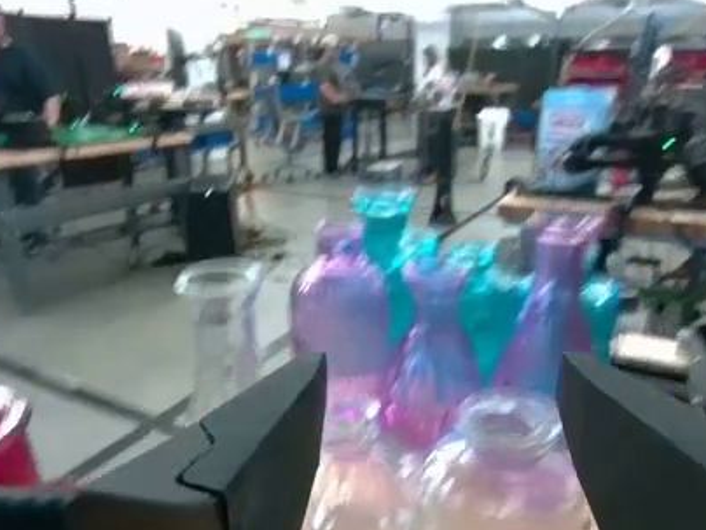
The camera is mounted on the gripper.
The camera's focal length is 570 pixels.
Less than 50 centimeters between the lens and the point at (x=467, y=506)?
yes
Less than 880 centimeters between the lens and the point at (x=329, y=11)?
yes
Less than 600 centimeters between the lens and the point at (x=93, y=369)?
yes
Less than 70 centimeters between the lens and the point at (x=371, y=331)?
yes
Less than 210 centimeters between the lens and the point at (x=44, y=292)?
no
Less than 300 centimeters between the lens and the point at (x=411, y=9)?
no
